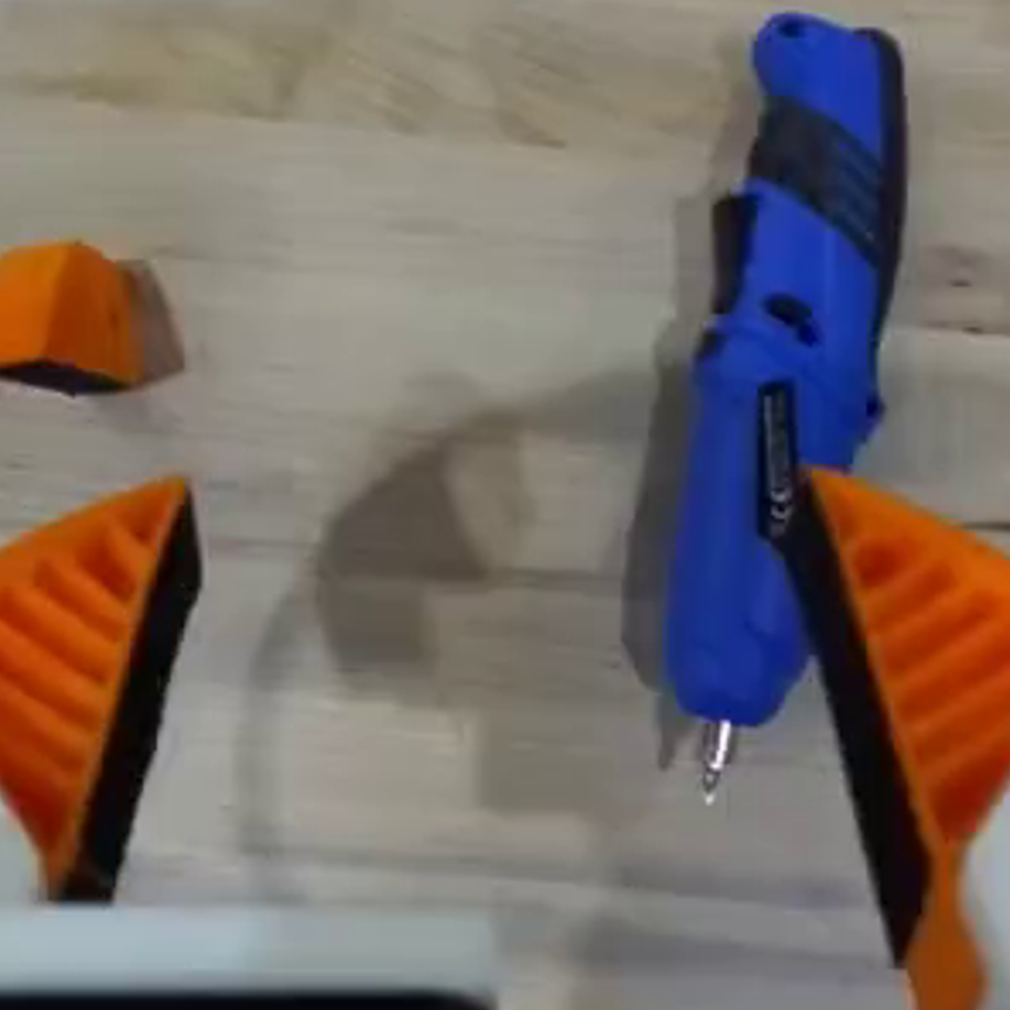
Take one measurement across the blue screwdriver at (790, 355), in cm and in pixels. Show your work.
Actual size ≈ 20.2 cm
Edges: (742, 728), (834, 24)
Size in the image = √((834 − 742)² + (728 − 24)²) = 710 px
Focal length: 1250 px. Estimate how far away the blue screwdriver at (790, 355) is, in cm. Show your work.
Depth = focal length × actual size ÷ size in the image = 1250 × 20.2 ÷ 710 = 35.6 cm
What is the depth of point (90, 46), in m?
0.39
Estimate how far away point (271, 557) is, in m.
0.39
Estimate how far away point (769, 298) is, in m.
0.35
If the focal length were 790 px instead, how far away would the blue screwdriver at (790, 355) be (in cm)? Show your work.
Depth = focal length × actual size ÷ size in the image = 790 × 20.2 ÷ 710 = 22.5 cm
